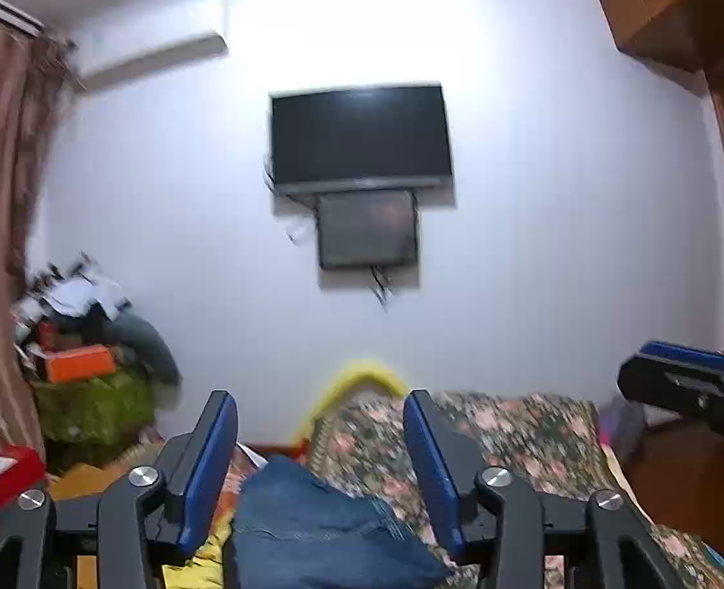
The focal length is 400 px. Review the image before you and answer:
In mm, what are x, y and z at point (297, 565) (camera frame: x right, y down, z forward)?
(-66, 310, 375)

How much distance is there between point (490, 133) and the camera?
158.7cm

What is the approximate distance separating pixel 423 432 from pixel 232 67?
193.3cm

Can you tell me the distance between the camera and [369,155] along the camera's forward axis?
1.542m

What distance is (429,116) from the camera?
60.01 inches

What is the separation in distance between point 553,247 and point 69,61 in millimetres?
2757

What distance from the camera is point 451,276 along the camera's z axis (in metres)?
1.653

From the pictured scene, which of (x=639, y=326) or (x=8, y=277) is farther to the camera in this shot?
(x=639, y=326)

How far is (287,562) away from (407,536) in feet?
0.589

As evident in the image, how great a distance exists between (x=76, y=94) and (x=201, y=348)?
1.615 metres

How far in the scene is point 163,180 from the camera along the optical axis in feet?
5.341

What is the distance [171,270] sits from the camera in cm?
166.5

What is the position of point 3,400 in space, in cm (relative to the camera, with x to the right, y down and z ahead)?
(-148.8, 44.7, 111.6)

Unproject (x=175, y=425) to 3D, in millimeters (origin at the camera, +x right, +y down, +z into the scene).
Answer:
(-911, 652, 1742)

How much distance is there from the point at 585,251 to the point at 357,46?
4.525ft

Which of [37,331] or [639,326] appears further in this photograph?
[639,326]

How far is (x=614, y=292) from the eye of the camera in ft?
5.391

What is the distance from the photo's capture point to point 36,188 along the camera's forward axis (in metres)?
1.519

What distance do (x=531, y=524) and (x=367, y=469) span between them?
2.583 feet

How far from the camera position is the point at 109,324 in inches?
54.02
